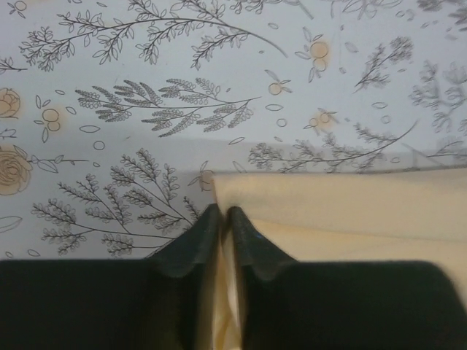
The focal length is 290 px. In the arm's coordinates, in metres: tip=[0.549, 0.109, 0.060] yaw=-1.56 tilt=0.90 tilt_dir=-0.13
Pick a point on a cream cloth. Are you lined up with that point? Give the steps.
Cream cloth: at (404, 215)
Going straight down, the gripper lands at: (217, 207)
Offset right in the image ~ 0.133 m
Offset up in the image ~ -0.007 m
Image right, in the arm's axes = (cos(yaw), sin(yaw)) = (cos(-1.56), sin(-1.56)) = (0.011, -1.000)
Image up, in the arm's axes = (-sin(yaw), cos(yaw)) = (1.000, 0.011)
Move = offset right * image right + offset up * image up = 0.133 * (0.011, -1.000) + (-0.007) * (1.000, 0.011) = (-0.006, -0.133) m
Target = tip + move = (0.549, 0.109) + (-0.006, -0.133) = (0.543, -0.024) m
Length of the move = sqrt((-0.006)**2 + (-0.133)**2) = 0.133 m
Lined up (within 0.02 m)? 0.133 >= 0.02, so no
